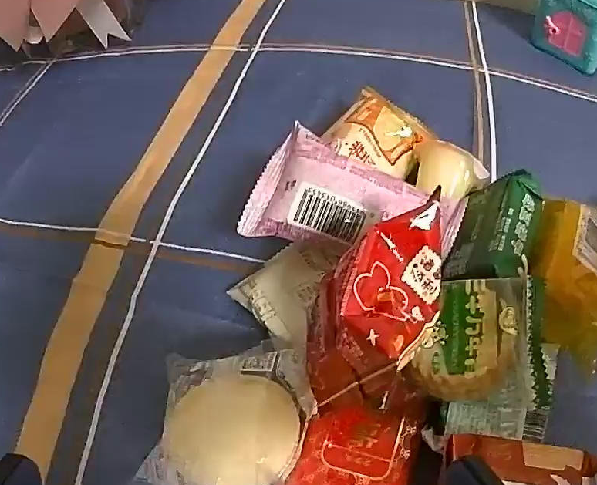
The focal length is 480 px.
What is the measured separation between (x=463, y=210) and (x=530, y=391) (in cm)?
11.3

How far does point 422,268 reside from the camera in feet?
0.598

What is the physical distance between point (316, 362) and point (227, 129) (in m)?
0.215

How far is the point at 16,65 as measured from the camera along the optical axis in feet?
1.523

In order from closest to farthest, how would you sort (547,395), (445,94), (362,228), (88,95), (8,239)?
(547,395) < (362,228) < (8,239) < (445,94) < (88,95)

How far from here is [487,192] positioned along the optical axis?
25.4 centimetres

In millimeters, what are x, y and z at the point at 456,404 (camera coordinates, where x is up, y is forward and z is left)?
(-67, 189, -70)

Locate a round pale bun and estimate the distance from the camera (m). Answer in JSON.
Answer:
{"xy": [231, 432], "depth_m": 0.174}

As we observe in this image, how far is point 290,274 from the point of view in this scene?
0.241 m

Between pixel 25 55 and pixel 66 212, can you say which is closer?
pixel 66 212

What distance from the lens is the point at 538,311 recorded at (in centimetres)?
19.1

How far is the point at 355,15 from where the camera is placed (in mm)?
437

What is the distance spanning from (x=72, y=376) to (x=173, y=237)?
104 millimetres

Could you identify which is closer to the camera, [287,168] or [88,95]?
[287,168]

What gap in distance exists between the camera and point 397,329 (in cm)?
16.4

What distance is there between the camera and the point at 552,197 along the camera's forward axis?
0.287 meters

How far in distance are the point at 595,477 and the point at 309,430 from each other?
130 mm

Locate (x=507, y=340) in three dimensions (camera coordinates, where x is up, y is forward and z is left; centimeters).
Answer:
(-3.7, 17.8, -8.6)

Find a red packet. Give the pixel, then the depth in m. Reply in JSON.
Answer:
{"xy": [355, 478], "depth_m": 0.185}
